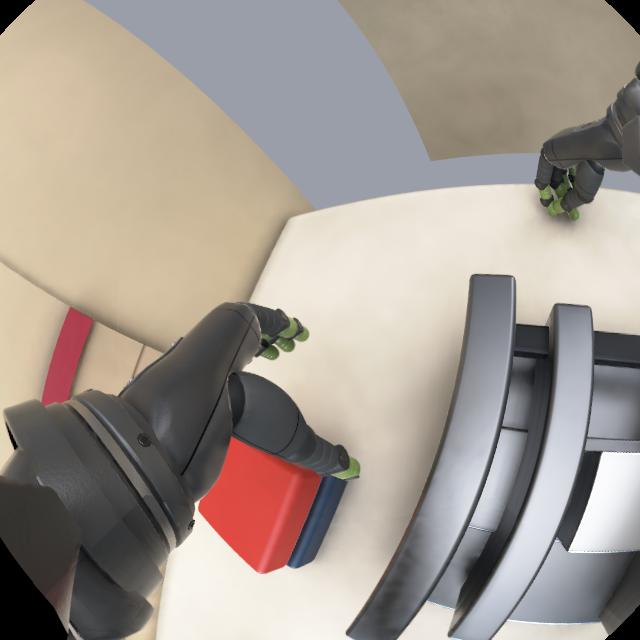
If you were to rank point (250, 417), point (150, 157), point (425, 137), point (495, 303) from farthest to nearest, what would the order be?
point (425, 137) > point (150, 157) > point (495, 303) > point (250, 417)

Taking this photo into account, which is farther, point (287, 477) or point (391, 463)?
point (391, 463)

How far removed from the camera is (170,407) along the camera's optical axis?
0.064 meters

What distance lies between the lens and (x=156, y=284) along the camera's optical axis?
345 mm

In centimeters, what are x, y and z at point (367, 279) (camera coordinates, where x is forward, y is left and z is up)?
(33.6, -6.3, 5.4)

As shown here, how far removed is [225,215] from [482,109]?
6.051 feet

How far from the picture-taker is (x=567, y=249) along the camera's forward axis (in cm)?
18.7

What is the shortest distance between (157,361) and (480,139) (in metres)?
2.151

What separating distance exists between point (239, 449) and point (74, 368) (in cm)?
25.8

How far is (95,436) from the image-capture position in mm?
41

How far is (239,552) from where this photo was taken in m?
0.165

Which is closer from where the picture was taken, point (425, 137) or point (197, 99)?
point (197, 99)

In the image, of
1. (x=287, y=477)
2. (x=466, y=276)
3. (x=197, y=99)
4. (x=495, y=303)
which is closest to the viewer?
(x=495, y=303)

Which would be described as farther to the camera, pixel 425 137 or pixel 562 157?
pixel 425 137

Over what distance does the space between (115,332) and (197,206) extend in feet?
0.810

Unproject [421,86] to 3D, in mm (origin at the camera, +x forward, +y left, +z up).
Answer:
(1102, -663, 1526)

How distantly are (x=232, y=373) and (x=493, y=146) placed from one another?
2.168 metres

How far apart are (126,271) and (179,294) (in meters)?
0.099

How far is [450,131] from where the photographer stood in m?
1.340

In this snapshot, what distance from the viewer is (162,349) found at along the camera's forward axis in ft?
1.181

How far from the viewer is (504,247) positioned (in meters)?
0.238

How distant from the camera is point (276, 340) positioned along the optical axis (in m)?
0.218

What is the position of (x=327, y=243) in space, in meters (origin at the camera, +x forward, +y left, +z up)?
(0.418, -0.013, 0.128)
